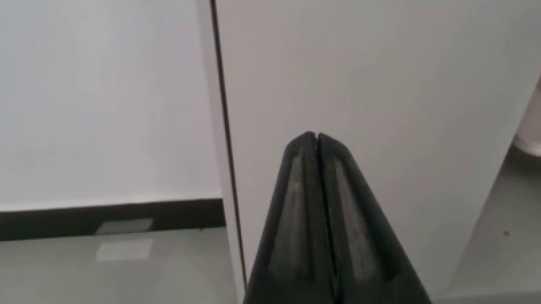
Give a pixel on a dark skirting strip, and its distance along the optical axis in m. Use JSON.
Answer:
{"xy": [28, 226], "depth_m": 0.891}

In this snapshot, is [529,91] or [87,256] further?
[87,256]

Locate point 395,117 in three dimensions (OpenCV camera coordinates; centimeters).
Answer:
(12.1, -3.3, 42.1)

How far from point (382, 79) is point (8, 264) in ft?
2.721

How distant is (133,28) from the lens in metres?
0.654

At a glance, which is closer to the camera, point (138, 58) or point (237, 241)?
point (237, 241)

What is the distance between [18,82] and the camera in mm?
694

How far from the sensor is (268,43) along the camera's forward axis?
1.202ft

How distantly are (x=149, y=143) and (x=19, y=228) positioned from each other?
0.351 metres

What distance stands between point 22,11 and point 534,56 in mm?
641

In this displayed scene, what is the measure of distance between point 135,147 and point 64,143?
0.121 meters

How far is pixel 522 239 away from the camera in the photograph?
0.697 metres

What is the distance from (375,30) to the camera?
0.363 metres

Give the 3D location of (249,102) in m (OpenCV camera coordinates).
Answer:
(-0.018, -0.045, 0.404)

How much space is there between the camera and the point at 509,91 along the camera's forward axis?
0.407 meters

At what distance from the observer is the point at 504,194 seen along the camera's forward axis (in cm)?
77.5

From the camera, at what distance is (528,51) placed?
0.381 m

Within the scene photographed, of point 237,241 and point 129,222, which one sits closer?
point 237,241
